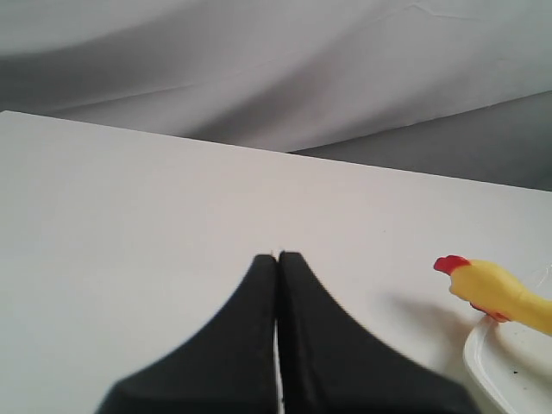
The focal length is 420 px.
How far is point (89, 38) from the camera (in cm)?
66.9
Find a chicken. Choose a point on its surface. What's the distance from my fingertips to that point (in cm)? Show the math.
Where the fingertips would meet: pixel (280, 301), depth ≈ 12.0 cm
Chicken: pixel (493, 291), depth ≈ 35.9 cm
Forward = object depth − fingertip depth = 35.9 − 12.0 = 23.9 cm
Right of the fingertips ≈ 18.2 cm
Down from the fingertips ≈ 5.5 cm
Distance = √(forward² + right² + down²) = √(23.9² + 18.2² + 5.5²) = 30.5 cm
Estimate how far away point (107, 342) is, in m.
0.334
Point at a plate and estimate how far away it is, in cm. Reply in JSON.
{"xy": [506, 355], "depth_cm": 36.2}
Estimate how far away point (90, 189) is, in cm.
52.9
